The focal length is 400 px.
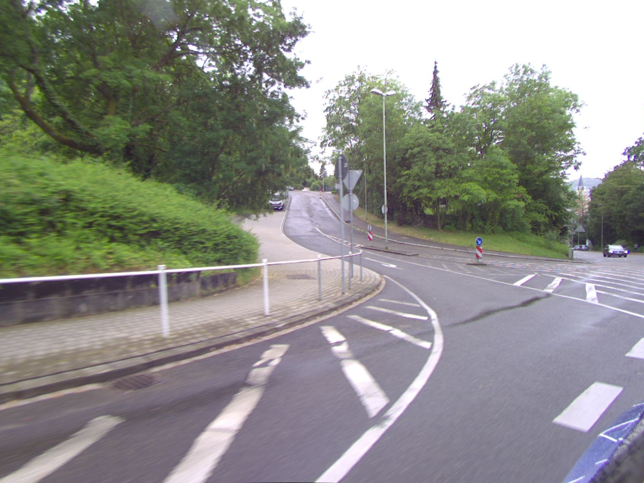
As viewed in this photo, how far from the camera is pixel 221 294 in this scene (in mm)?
8891

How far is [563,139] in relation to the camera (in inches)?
1547

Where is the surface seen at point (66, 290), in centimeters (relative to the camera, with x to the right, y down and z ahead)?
(-397, 74, 594)

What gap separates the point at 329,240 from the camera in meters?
31.4

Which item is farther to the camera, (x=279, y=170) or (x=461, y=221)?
(x=461, y=221)

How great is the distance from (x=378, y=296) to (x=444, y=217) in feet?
96.6

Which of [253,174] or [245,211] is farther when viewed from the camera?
[245,211]

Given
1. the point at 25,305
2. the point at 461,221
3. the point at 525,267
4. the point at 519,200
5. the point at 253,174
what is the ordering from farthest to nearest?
1. the point at 461,221
2. the point at 519,200
3. the point at 525,267
4. the point at 253,174
5. the point at 25,305

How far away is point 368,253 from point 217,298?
17.1 metres

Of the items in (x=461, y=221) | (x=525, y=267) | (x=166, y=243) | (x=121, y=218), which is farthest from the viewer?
(x=461, y=221)

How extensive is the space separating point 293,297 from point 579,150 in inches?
1712

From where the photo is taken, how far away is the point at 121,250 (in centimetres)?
715

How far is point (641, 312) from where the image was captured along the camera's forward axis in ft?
28.5

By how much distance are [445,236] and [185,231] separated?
97.2 ft

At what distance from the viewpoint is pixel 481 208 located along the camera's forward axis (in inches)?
1520

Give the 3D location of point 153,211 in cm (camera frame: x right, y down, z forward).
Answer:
(-349, -60, 802)

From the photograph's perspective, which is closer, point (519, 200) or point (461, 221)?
point (519, 200)

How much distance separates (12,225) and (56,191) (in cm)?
103

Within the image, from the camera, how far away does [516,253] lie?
1245 inches

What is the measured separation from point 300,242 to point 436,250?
971cm

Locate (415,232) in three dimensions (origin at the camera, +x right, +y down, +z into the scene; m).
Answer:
(8.42, -0.77, 37.05)

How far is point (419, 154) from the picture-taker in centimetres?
3702

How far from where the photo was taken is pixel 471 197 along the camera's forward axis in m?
33.6
